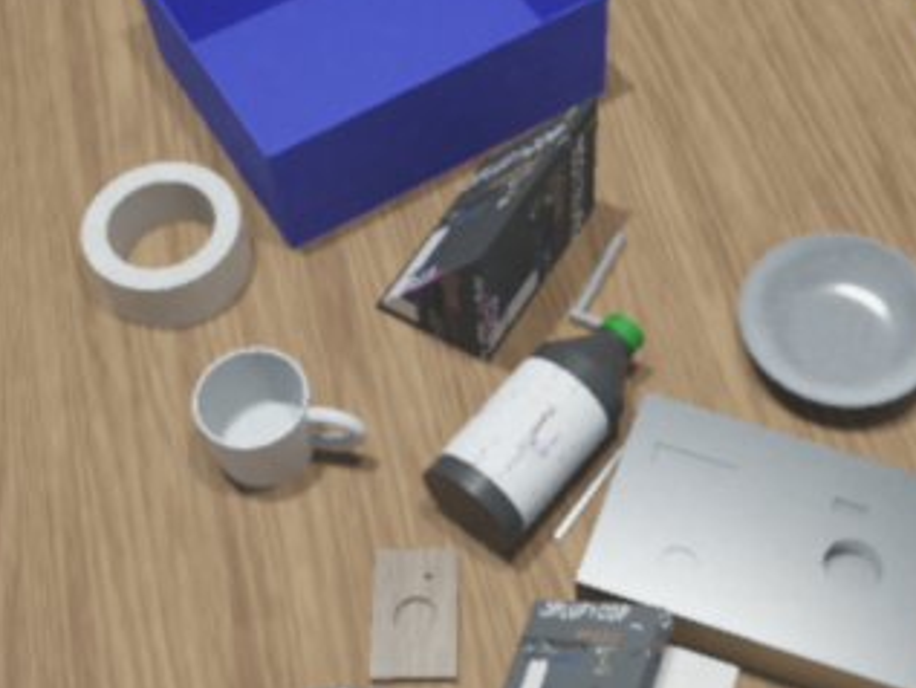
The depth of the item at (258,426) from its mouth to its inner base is 5.9 centimeters.
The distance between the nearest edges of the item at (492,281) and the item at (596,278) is 2.5 centimeters.
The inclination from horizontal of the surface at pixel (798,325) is 1 degree.
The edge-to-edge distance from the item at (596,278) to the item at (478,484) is 1.8 centimeters.
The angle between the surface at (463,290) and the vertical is 0 degrees.
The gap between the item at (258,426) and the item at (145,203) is 7.5 centimeters.
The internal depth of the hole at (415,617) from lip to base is 0.5 centimeters.
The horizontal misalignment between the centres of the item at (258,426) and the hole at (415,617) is 16.2 centimeters.
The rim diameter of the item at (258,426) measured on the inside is 6.8 centimeters.
